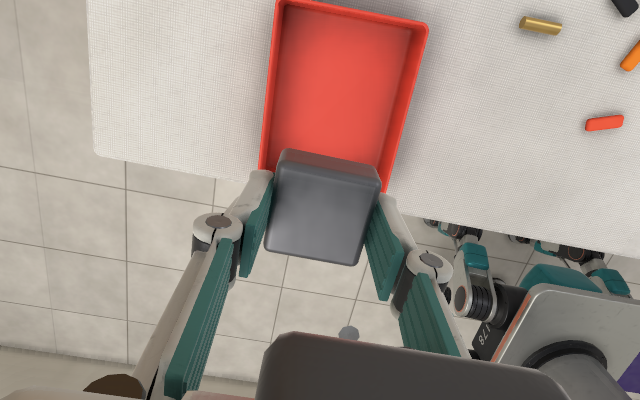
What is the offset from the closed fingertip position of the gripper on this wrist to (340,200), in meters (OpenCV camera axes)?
(0.009, -0.009, -0.006)

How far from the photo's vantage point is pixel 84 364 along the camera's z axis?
60.50 inches

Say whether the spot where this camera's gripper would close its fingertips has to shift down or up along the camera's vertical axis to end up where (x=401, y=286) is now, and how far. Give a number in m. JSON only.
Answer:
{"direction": "down", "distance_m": 0.023}

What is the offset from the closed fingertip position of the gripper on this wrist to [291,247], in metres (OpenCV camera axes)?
(-0.014, 0.015, 0.005)

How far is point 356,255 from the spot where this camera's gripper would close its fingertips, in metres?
0.027

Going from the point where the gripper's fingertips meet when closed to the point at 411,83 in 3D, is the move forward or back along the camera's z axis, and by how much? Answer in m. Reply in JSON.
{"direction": "forward", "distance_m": 0.171}

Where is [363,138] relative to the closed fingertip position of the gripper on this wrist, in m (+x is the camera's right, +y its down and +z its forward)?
(0.050, -0.080, 0.242)

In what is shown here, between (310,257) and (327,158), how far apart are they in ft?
0.165

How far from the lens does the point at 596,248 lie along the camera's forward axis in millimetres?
481

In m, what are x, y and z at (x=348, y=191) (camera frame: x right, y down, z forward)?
(0.013, -0.004, 0.165)

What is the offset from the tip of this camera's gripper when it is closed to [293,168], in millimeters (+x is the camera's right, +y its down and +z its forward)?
(-12, -23, -12)

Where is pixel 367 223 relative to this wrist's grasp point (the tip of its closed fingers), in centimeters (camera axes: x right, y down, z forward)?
(2.3, 0.2, 0.0)

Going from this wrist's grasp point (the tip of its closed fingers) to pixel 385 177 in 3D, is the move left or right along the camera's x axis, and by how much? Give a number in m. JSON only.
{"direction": "right", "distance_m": 0.071}

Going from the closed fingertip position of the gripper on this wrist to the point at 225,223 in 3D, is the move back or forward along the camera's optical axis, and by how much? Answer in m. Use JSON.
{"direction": "back", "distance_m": 0.049}

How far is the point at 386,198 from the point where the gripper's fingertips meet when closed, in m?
0.035

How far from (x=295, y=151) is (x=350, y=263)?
6.3 centimetres

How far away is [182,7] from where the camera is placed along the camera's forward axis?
36.3cm

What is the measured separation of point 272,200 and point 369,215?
0.047 meters

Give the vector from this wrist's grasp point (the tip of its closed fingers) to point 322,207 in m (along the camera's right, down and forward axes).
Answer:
(0.001, -0.005, -0.004)

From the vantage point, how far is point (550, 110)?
40.6 centimetres
